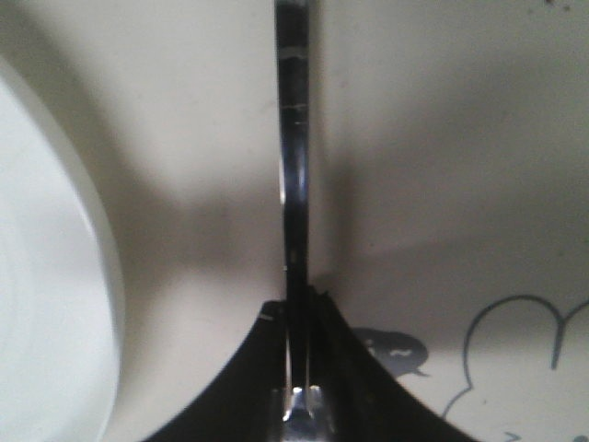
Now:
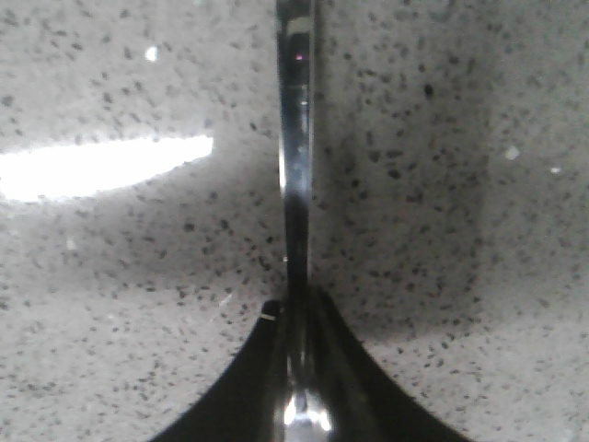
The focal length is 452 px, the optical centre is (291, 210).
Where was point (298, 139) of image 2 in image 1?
moved
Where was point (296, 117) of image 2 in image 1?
moved
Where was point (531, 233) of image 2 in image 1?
out of view
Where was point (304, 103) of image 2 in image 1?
moved
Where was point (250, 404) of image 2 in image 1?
on the gripper
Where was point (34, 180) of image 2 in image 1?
out of view
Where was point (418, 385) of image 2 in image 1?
out of view
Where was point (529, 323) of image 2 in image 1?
out of view
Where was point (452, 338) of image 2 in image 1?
out of view
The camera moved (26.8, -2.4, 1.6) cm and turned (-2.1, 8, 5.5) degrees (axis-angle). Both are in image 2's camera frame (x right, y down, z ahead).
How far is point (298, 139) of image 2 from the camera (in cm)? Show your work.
Same point in image 1: it moved, so can't triangulate
Depth ≈ 10.6 cm
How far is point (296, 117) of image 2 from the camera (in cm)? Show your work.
Same point in image 1: it moved, so can't triangulate
Depth ≈ 10.5 cm
